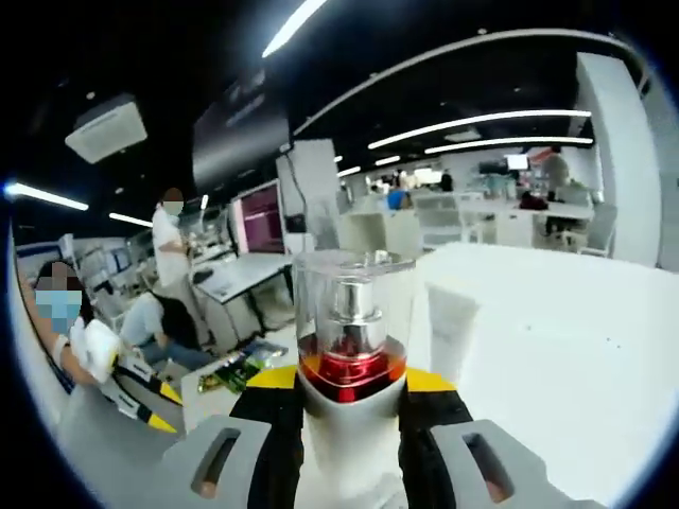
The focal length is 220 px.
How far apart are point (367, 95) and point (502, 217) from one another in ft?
9.199

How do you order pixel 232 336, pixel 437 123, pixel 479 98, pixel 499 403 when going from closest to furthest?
pixel 499 403 → pixel 232 336 → pixel 479 98 → pixel 437 123

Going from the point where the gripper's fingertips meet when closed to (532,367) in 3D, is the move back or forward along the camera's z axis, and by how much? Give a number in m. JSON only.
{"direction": "forward", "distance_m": 0.124}

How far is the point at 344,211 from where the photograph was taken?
3.825m

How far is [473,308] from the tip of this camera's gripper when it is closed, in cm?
9.8

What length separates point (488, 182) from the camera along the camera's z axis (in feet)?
13.157

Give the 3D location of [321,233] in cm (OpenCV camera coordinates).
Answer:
(-61.0, -60.8, 419.9)

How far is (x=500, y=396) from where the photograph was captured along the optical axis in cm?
23.1

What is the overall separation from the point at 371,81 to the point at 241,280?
3167 mm

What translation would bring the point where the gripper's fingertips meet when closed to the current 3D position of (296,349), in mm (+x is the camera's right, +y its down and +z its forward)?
(-135, 125, 322)

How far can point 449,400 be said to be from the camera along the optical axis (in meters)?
0.072

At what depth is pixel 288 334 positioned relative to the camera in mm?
515

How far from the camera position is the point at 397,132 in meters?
4.198

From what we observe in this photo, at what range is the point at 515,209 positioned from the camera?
1.720 metres

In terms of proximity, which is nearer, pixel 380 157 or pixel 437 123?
pixel 437 123

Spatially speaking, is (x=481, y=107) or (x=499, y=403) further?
(x=481, y=107)

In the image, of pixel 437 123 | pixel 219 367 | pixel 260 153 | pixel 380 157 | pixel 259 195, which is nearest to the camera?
pixel 219 367

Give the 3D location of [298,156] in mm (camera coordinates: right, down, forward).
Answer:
(-1061, -2094, 3836)

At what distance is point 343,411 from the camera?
72mm

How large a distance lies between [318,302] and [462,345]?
0.165 meters

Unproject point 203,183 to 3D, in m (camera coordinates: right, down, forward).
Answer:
(-0.602, -0.327, 0.703)

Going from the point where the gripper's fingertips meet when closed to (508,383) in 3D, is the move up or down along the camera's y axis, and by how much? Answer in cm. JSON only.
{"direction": "down", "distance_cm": 12.2}

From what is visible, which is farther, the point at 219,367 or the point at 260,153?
the point at 260,153

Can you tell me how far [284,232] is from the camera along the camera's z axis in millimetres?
624

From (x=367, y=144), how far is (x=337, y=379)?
17.505ft

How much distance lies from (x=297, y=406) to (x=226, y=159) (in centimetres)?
75.9

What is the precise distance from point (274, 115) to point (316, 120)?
3938 millimetres
